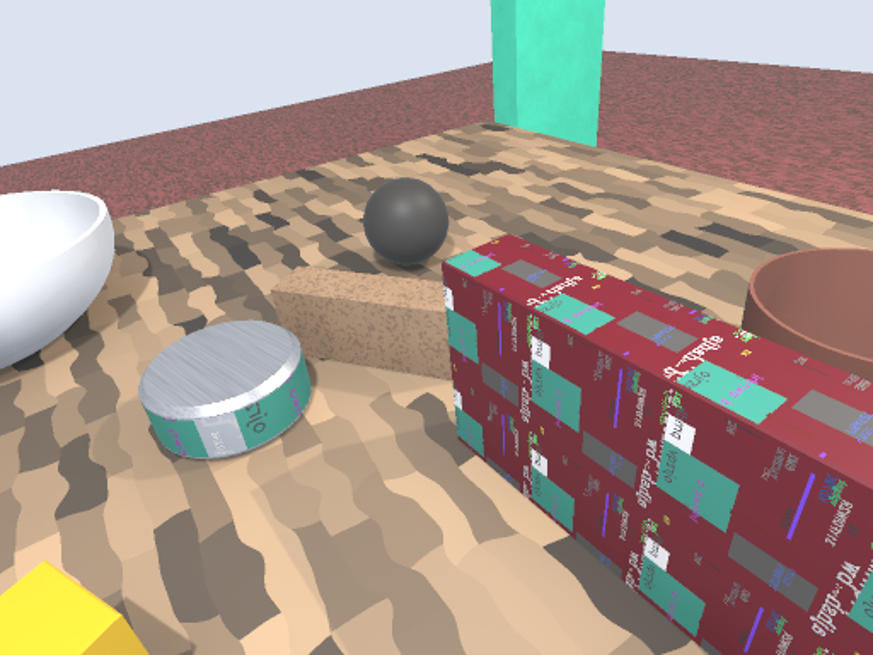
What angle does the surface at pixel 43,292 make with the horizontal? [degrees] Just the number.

79

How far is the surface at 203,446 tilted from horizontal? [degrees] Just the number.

90

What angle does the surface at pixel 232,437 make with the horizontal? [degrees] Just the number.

90

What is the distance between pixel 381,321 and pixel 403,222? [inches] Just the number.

4.6

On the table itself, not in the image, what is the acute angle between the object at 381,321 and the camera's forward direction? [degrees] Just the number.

65

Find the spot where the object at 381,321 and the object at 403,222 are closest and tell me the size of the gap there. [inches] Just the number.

3.0

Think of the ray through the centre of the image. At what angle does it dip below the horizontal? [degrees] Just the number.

33

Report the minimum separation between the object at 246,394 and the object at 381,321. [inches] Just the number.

0.5

